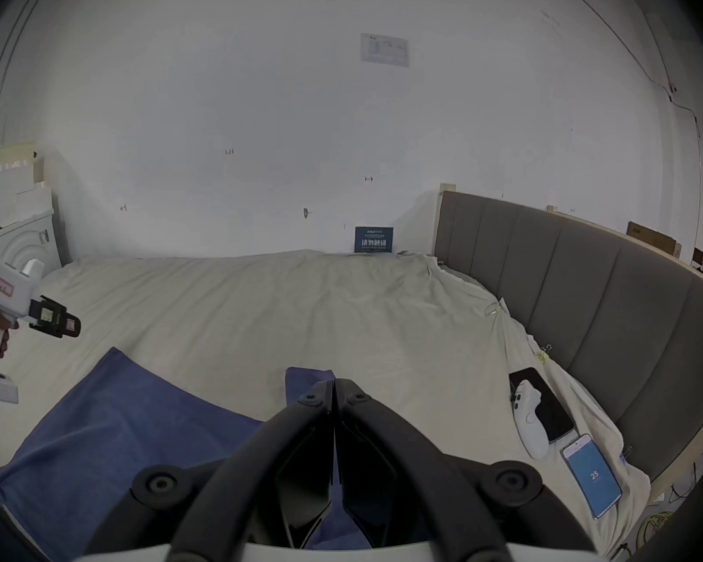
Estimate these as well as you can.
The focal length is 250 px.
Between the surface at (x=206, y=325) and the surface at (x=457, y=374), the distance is 55 centimetres.
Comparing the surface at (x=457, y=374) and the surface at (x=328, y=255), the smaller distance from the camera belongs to the surface at (x=457, y=374).
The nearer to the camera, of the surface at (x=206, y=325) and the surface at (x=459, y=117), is the surface at (x=206, y=325).
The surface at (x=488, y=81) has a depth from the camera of 85 centimetres.
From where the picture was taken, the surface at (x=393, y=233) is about 112 centimetres away.
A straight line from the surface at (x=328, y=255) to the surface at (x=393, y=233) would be 33 centimetres long.
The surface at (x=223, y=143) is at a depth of 86 centimetres.
